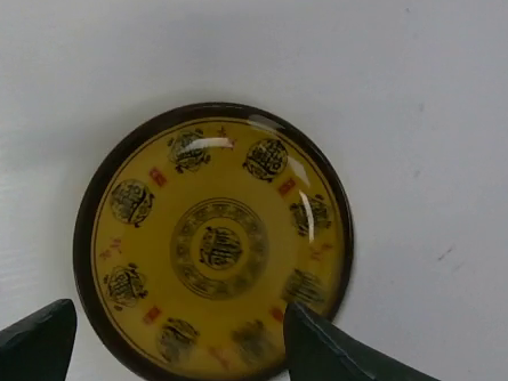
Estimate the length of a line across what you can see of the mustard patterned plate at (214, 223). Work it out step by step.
Physical size ~ 15.1 cm
Edge pixels: (111, 352), (309, 140)
Size in pixels = sqrt((309 - 111)**2 + (352 - 140)**2) = 290 px
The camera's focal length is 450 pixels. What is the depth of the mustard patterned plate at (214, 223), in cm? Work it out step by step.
Depth = focal length * physical size / size in pixels = 450 * 15.1 / 290 = 23.4 cm
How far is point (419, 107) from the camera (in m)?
0.27
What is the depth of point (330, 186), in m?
0.24
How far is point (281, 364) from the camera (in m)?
0.25
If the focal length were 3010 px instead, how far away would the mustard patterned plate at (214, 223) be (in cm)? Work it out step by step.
Depth = focal length * physical size / size in pixels = 3010 * 15.1 / 290 = 156.7 cm
